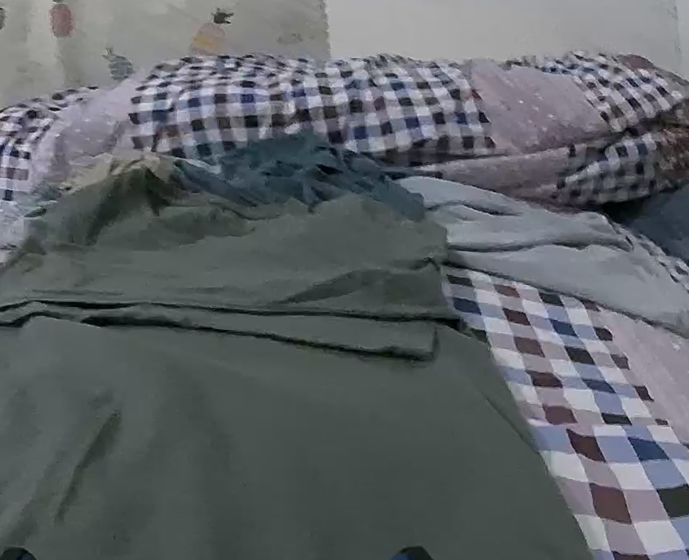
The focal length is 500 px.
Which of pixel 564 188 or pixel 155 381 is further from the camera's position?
pixel 564 188

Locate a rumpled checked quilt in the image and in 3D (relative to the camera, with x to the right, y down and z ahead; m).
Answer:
(349, 104), at (0.024, -0.318, 0.873)

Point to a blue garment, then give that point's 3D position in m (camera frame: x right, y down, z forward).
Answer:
(292,169), at (-0.066, -0.158, 0.703)

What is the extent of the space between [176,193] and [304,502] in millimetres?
459

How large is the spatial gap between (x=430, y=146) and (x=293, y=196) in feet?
1.13

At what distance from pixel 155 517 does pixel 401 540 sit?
9.9 cm

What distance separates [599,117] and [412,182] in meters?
0.45

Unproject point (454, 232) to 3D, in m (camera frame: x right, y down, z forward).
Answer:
(0.135, -0.062, 0.607)

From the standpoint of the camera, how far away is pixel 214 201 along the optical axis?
568 millimetres

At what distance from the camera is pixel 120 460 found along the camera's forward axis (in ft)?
0.65

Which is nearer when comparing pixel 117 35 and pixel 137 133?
pixel 137 133

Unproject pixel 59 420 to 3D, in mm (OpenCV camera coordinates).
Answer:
(-144, 67, 218)

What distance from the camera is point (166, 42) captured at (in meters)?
1.27

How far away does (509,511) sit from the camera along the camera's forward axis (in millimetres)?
192

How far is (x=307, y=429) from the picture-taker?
237 mm

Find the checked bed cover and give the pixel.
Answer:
(660,471)

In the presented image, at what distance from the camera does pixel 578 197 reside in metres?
0.91

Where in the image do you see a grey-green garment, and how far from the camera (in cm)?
[194,438], 21.8 cm

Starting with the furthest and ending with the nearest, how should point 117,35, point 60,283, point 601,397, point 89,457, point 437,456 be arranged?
point 117,35 > point 60,283 > point 601,397 > point 437,456 > point 89,457

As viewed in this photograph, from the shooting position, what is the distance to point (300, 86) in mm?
890

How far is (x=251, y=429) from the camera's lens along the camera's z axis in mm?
230
